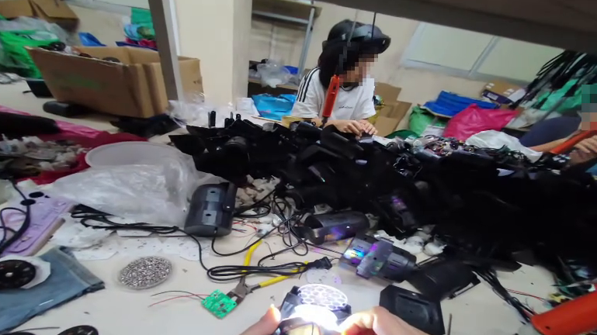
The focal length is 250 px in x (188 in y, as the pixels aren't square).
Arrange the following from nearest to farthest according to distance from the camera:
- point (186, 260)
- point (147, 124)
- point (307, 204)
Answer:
point (186, 260), point (307, 204), point (147, 124)

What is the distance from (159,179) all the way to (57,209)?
217mm

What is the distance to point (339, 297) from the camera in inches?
8.92

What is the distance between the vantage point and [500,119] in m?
2.358

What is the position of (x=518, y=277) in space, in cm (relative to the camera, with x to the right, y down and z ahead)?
(45.4, 29.9, 45.8)

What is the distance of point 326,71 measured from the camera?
114.3 cm

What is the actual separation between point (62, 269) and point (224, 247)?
0.221m

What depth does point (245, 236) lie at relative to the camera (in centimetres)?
43.8

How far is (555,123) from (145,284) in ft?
7.935

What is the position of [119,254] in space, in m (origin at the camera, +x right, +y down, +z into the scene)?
(-0.280, 0.181, 0.353)

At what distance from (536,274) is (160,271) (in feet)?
2.405

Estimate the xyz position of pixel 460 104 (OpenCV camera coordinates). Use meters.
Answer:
(1.448, -0.712, 2.413)

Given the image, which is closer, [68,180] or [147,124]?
[68,180]

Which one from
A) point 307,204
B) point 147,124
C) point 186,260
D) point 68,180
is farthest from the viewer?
point 147,124

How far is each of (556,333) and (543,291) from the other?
0.280m

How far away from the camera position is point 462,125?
2.326 m

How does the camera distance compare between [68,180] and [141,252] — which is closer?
[68,180]

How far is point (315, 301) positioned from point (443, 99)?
10.097ft

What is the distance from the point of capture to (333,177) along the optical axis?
60.2 centimetres

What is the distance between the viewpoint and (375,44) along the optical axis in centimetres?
104.5

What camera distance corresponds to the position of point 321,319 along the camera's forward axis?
0.198 metres

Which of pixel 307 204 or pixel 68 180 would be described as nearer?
pixel 68 180

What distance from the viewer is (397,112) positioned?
3.097m
